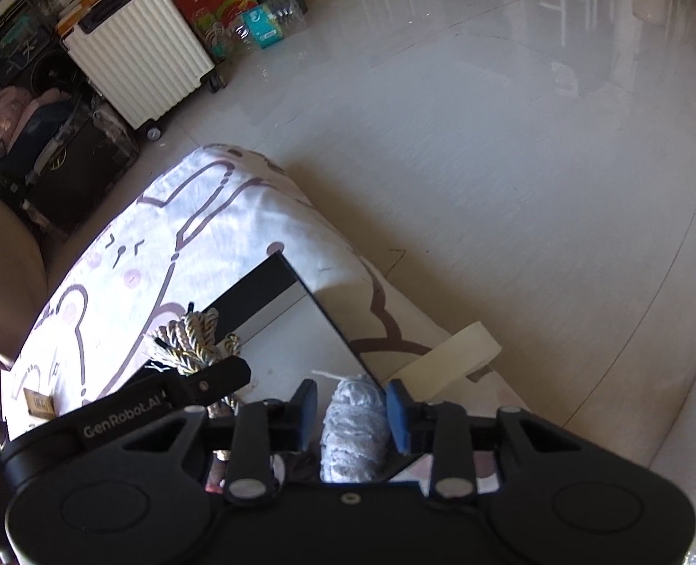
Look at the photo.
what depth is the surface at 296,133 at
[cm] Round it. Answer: 73 cm
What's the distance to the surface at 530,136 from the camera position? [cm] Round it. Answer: 54 cm
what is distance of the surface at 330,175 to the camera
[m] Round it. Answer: 0.63 m
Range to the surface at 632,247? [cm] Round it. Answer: 40 cm
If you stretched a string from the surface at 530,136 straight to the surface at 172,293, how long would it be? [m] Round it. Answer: 0.63 m
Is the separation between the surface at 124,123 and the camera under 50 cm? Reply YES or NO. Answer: NO
